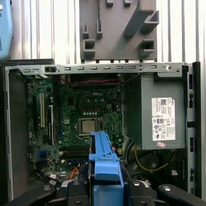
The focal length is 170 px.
> Find the depth of the motherboard @ (84, 111). Use m.
Estimated at 0.434m.
> Estimate depth: the spot at pixel (11, 196). Use m.
I'd estimate 0.280m.
> Distance of the spot at pixel (117, 93) from camera < 0.2m?
no
> Camera distance of the grey power supply @ (157, 111), in m?
That's 0.313m.
> Find the distance between the motherboard @ (84, 111) and the grey power supply @ (157, 111). Use m.
That's roughly 0.190m.
